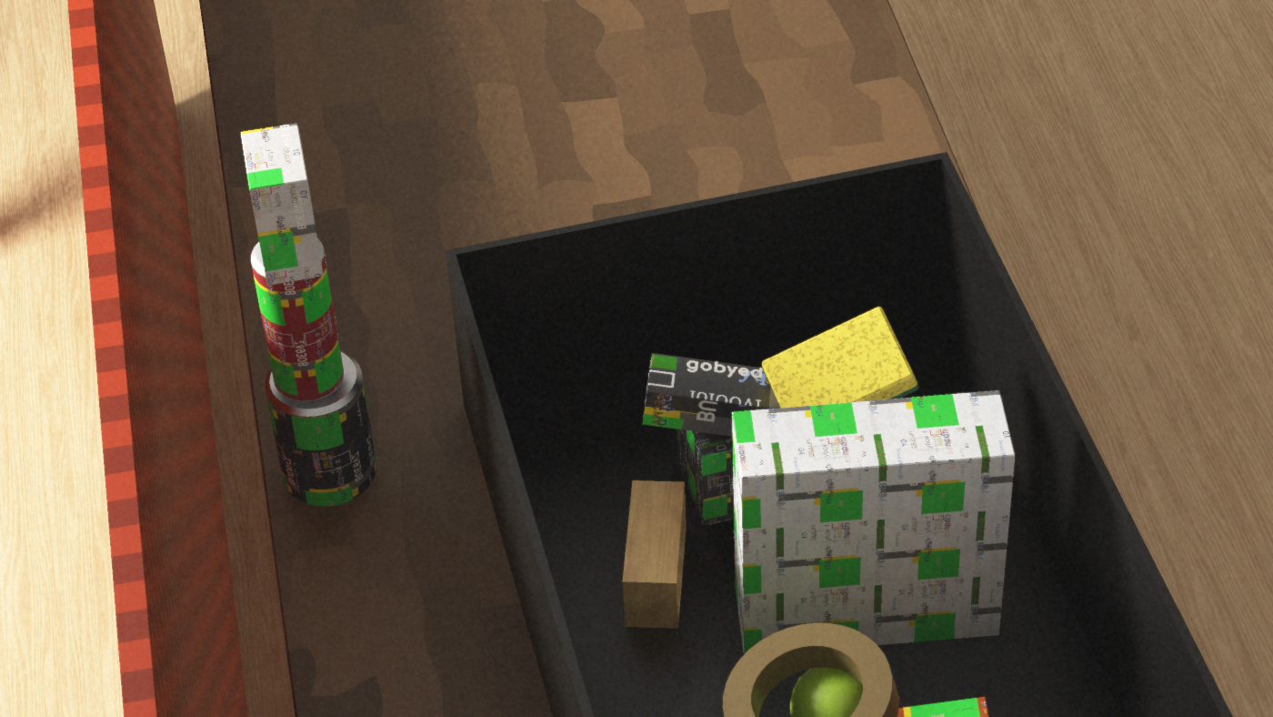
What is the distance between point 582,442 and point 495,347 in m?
0.10

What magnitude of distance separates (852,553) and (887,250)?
0.34 metres

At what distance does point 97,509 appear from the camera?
296.1 cm

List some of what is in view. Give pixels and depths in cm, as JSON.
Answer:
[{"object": "can", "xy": [300, 333], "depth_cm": 200.0}, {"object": "box", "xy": [873, 517], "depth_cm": 190.6}]

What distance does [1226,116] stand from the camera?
3347 millimetres

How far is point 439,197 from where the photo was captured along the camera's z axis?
237.7cm

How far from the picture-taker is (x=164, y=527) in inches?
79.33

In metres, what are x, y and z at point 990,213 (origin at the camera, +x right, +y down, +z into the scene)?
(0.419, -0.172, 3.240)

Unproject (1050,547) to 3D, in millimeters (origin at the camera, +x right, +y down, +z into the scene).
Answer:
(310, 141, 2050)

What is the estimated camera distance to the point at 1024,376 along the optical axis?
2028 mm

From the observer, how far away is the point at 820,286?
7.209 ft

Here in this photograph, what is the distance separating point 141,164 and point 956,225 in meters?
0.79

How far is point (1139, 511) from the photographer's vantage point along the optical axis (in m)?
2.90

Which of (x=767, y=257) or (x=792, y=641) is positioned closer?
(x=792, y=641)

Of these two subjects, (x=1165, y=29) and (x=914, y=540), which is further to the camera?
(x=1165, y=29)

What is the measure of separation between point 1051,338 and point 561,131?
86.6 centimetres

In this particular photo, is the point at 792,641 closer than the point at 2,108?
Yes

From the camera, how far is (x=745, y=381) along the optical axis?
202.5 cm
